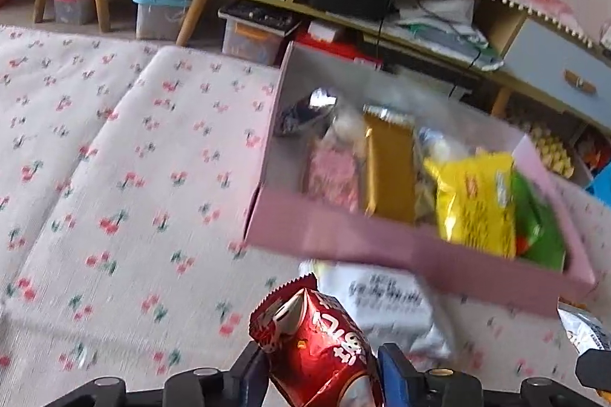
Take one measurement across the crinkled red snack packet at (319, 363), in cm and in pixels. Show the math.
True size ~ 3.3 cm
Endpoints: (275, 386), (366, 340)
Size in pixels = sqrt((366 - 275)**2 + (386 - 340)**2) = 102 px
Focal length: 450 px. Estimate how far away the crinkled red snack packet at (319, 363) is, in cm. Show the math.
Distance = focal length * true size / size in pixels = 450 * 3.3 / 102 = 14.6 cm
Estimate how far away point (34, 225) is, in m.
0.218
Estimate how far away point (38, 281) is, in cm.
19.9
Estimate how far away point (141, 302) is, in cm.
21.3
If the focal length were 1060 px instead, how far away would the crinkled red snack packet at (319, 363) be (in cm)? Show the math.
Distance = focal length * true size / size in pixels = 1060 * 3.3 / 102 = 34.3 cm
